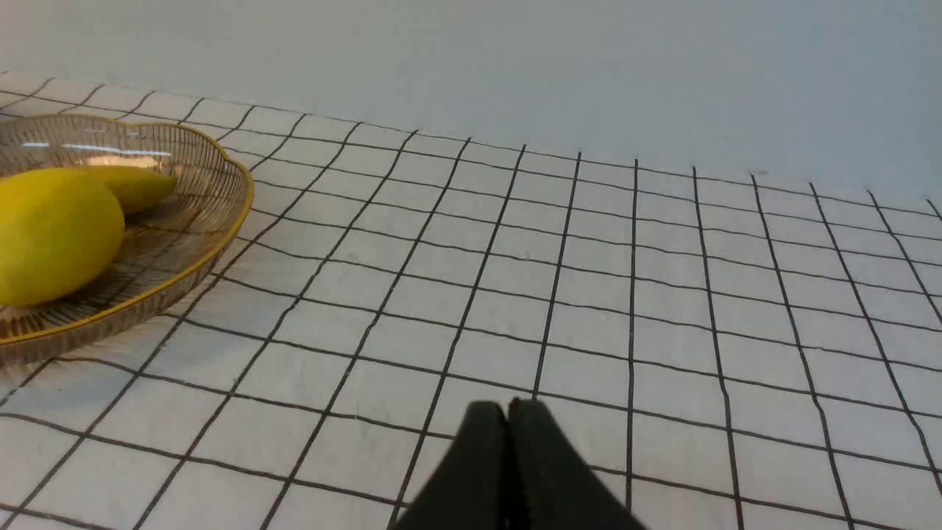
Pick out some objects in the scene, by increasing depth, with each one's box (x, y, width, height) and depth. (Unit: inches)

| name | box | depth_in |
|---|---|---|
| yellow fruit | [0, 169, 124, 137] | 13.4 |
| brown wicker basket | [0, 115, 253, 252] | 16.4 |
| yellow fruit | [81, 166, 95, 49] | 16.5 |

